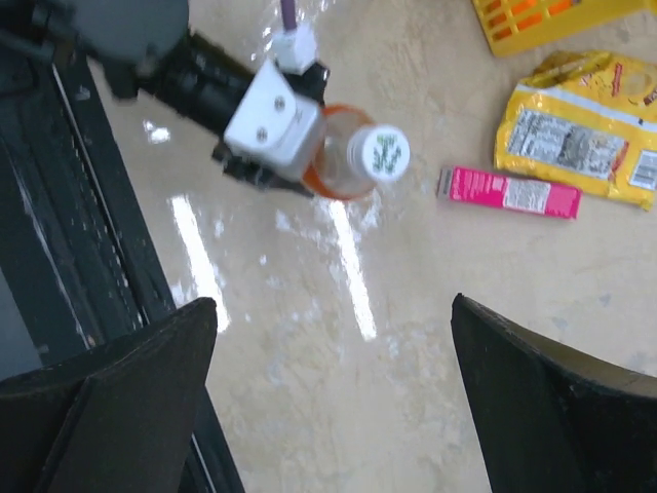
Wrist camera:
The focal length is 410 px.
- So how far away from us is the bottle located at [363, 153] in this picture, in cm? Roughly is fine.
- About 21 centimetres.
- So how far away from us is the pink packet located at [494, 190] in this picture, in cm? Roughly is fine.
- About 45 centimetres.
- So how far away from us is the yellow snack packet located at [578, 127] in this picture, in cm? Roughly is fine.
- About 45 centimetres.
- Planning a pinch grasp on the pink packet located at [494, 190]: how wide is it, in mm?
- About 35 millimetres.
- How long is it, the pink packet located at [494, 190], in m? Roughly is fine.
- About 0.17 metres.
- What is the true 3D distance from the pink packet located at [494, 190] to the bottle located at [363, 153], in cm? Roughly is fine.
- About 29 centimetres.
